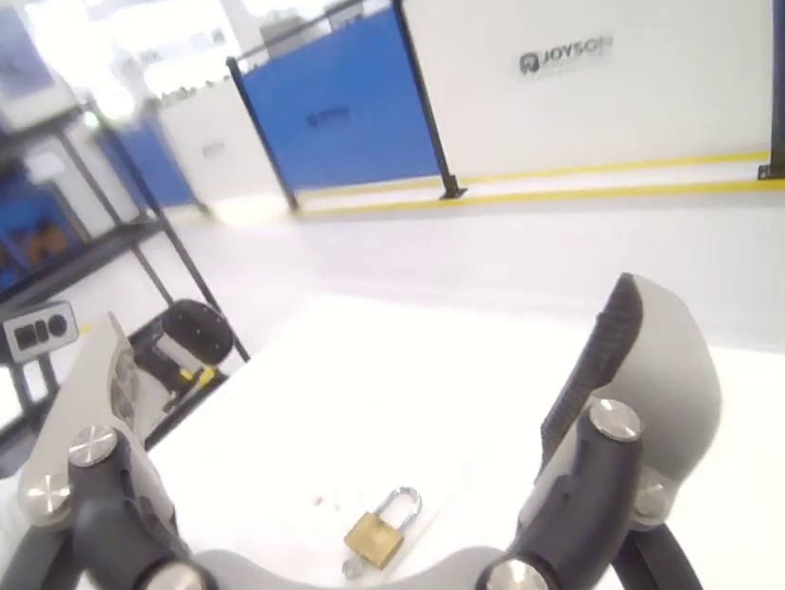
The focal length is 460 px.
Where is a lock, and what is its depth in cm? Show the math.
Position in the image: (374, 539)
Edges: (346, 575), (415, 490)
Apparent span = √((415 - 346)² + (575 - 490)²) = 109 px
Physical span ≈ 9.6 cm
Depth = focal length × physical span / apparent span = 460 × 9.6 / 109 = 40.5 cm
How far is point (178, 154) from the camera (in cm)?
391.3
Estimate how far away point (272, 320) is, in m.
2.268
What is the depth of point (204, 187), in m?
4.024
